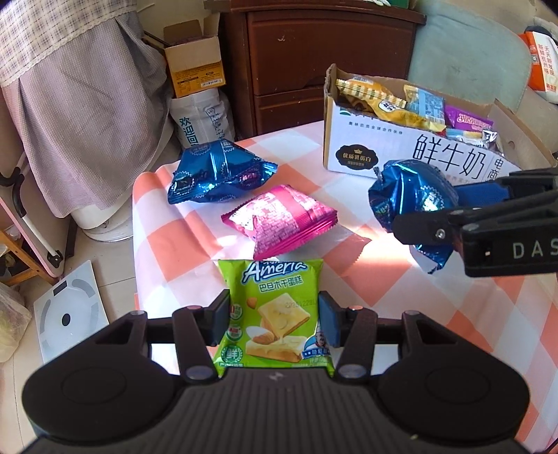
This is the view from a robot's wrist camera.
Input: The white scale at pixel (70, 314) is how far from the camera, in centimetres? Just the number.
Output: 46.9
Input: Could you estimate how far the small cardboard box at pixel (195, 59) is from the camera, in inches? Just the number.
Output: 18.3
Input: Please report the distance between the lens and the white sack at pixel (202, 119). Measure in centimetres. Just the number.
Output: 59.9
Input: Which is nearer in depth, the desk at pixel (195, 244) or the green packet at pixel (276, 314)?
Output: green packet
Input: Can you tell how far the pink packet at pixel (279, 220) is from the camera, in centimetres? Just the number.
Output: 17.6
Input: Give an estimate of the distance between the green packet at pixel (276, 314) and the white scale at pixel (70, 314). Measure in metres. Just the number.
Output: 0.621
